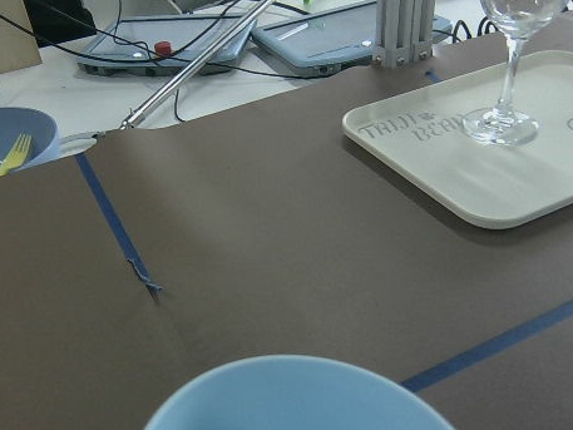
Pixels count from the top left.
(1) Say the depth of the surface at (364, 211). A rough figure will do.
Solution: around 49 centimeters
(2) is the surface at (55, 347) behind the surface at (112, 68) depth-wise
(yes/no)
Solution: no
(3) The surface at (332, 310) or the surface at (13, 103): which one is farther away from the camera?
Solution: the surface at (13, 103)
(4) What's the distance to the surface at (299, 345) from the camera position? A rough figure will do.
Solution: around 37 centimeters
